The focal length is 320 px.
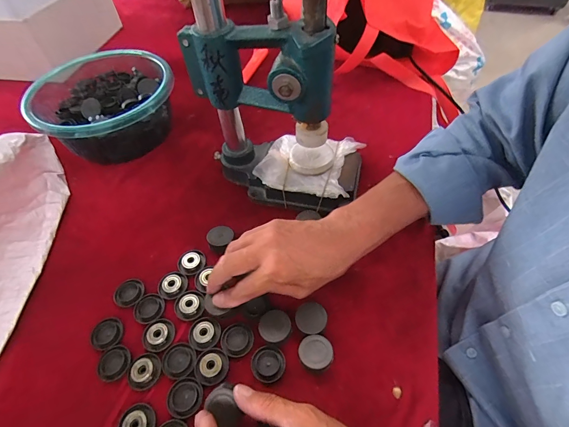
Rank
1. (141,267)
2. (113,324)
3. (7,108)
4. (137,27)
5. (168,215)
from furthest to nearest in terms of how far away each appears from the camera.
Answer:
1. (137,27)
2. (7,108)
3. (168,215)
4. (141,267)
5. (113,324)

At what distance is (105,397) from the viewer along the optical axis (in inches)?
12.02

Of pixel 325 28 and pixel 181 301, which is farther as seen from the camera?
pixel 181 301

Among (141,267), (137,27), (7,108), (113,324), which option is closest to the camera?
(113,324)

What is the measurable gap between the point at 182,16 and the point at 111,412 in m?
0.946

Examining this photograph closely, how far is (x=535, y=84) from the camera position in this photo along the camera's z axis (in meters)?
0.286

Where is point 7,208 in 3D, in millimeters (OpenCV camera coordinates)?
(-386, -7, 446)

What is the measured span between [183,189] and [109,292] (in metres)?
0.167

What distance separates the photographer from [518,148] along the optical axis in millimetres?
322

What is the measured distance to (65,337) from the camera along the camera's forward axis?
0.340 m

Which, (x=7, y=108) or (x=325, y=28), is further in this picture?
(x=7, y=108)

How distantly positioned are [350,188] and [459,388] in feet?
0.857

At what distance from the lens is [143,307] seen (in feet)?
1.170

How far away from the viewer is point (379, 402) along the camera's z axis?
0.296 m

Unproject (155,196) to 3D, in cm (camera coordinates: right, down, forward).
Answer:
(-18.5, -2.5, 46.0)

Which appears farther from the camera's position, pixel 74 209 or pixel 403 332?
pixel 74 209

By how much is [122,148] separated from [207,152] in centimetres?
12.6

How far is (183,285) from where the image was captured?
0.372 metres

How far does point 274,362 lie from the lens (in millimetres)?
316

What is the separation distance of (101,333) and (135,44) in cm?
77.6

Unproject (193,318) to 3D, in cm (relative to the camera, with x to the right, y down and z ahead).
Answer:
(-9.8, 11.4, 34.6)

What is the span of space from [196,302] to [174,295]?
0.033 meters

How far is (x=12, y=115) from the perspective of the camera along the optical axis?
2.030 feet
